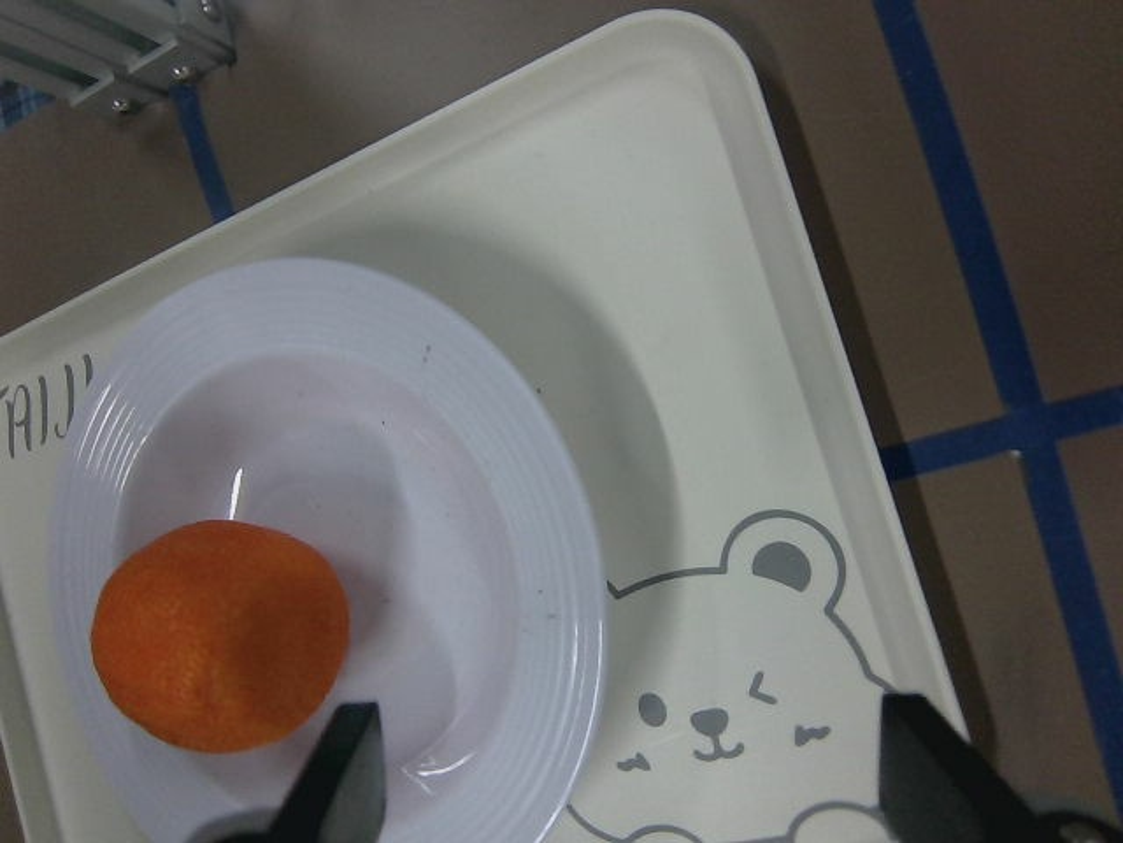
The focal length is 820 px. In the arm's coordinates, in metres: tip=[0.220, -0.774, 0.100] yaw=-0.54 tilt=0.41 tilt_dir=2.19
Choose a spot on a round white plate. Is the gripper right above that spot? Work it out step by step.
Round white plate: pixel (529, 582)
Spot straight below the gripper: (721, 620)
Error right in the image ≈ -0.054 m
Error up in the image ≈ 0.013 m
Image right, in the arm's axes = (cos(yaw), sin(yaw)) = (cos(-0.54), sin(-0.54)) = (0.858, -0.514)
Image up, in the arm's axes = (-sin(yaw), cos(yaw)) = (0.514, 0.858)
Move = error right × image right + error up × image up = -0.054 × (0.858, -0.514) + 0.013 × (0.514, 0.858) = (-0.040, 0.039) m
Goal = tip + move = (0.220, -0.774) + (-0.040, 0.039) = (0.180, -0.735) m
Length of the move = √((-0.040)² + 0.039²) = 0.056 m
Lined up (within 0.02 m)? 0.056 ≥ 0.02, so no
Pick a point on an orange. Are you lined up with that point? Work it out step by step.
Orange: pixel (220, 638)
Spot straight below the gripper: (721, 620)
Error right in the image ≈ -0.132 m
Error up in the image ≈ 0.001 m
Image right, in the arm's axes = (cos(yaw), sin(yaw)) = (cos(-0.54), sin(-0.54)) = (0.858, -0.514)
Image up, in the arm's axes = (-sin(yaw), cos(yaw)) = (0.514, 0.858)
Move = error right × image right + error up × image up = -0.132 × (0.858, -0.514) + 0.001 × (0.514, 0.858) = (-0.113, 0.069) m
Goal = tip + move = (0.220, -0.774) + (-0.113, 0.069) = (0.107, -0.705) m
Length of the move = √((-0.113)² + 0.069²) = 0.132 m
Lined up (within 0.02 m)? 0.132 ≥ 0.02, so no
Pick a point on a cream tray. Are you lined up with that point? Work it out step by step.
Cream tray: pixel (737, 352)
Spot straight below the gripper: (721, 620)
Error right in the image ≈ 0.009 m
Error up in the image ≈ 0.081 m
Image right, in the arm's axes = (cos(yaw), sin(yaw)) = (cos(-0.54), sin(-0.54)) = (0.858, -0.514)
Image up, in the arm's axes = (-sin(yaw), cos(yaw)) = (0.514, 0.858)
Move = error right × image right + error up × image up = 0.009 × (0.858, -0.514) + 0.081 × (0.514, 0.858) = (0.049, 0.065) m
Goal = tip + move = (0.220, -0.774) + (0.049, 0.065) = (0.269, -0.709) m
Length of the move = √(0.049² + 0.065²) = 0.081 m
Lined up (within 0.02 m)? 0.081 ≥ 0.02, so no
